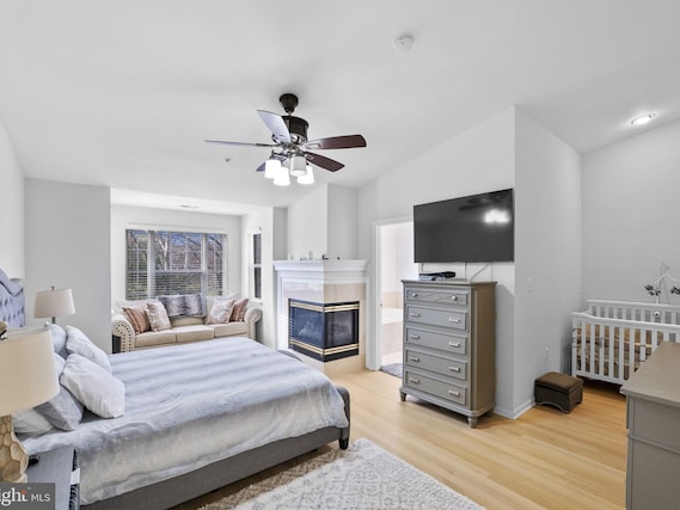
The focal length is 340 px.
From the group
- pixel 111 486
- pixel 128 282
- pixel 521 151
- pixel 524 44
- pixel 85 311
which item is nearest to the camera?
pixel 111 486

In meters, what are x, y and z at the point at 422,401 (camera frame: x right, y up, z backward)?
(0.87, -1.55, -3.56)

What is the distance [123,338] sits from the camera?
485 centimetres

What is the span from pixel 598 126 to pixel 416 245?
236 cm

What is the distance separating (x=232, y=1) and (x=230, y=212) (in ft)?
16.5

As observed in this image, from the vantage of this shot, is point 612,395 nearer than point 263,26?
No

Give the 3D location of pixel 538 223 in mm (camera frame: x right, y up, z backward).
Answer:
(2050, 319, -3433)

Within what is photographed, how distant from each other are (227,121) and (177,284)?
4357 millimetres

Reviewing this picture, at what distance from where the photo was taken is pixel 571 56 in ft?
8.01

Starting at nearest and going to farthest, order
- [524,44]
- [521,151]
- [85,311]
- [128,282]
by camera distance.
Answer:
[524,44]
[521,151]
[85,311]
[128,282]

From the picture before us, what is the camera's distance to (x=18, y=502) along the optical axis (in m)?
1.19

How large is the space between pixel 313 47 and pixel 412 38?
64 centimetres

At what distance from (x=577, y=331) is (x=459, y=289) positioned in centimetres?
196

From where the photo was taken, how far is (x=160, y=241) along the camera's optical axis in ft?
20.7

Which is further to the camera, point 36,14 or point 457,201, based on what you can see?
point 457,201

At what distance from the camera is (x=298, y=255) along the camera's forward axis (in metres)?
5.37

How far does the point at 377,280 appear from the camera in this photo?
4.60 metres

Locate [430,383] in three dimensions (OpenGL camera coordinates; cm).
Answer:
(90, -127, -333)

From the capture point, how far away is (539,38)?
2.26m

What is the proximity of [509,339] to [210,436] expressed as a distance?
103 inches

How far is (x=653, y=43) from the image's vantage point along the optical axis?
2347mm

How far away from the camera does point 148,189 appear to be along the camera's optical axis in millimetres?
4463

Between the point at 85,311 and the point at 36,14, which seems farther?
the point at 85,311
